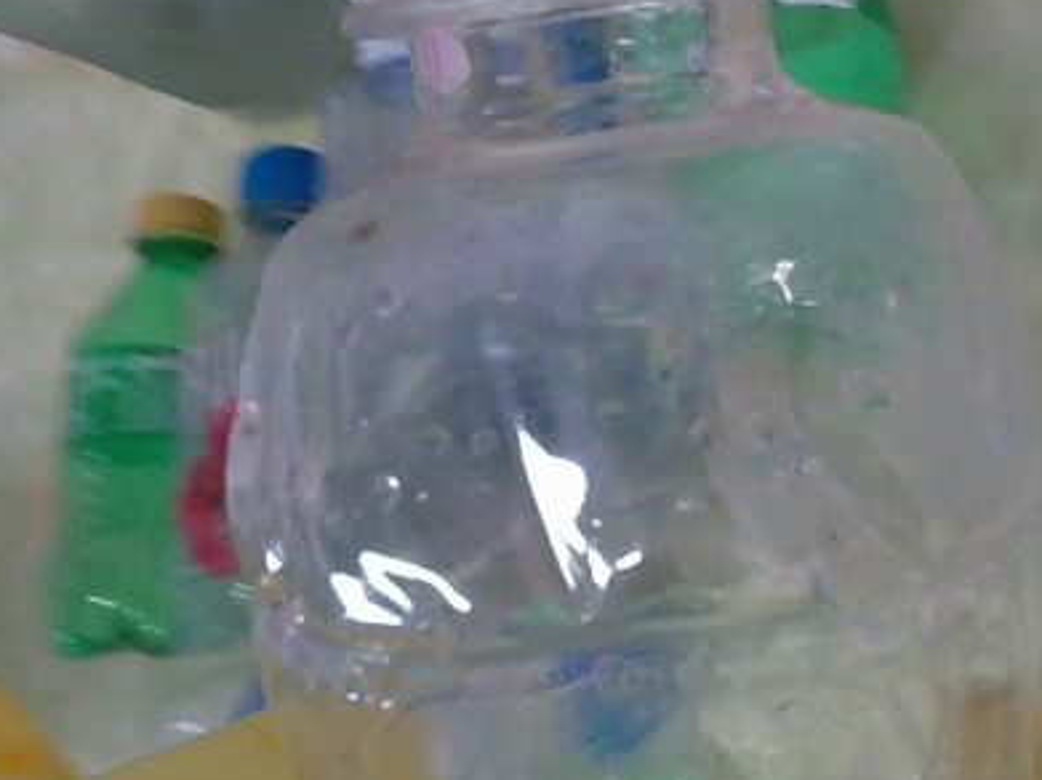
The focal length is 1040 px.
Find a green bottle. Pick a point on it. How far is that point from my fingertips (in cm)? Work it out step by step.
Where the fingertips would meet: at (693, 735), depth ≈ 9.3 cm
Green bottle: at (118, 565), depth ≈ 32.8 cm
Ahead = object depth − fingertip depth = 32.8 − 9.3 = 23.5 cm
Right of the fingertips ≈ -17.8 cm
Down from the fingertips ≈ 3.9 cm
Distance = √(ahead² + right² + down²) = √(23.5² + (-17.8)² + 3.9²) = 29.7 cm
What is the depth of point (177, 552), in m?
0.305
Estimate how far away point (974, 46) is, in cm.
26.8
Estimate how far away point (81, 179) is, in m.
0.485
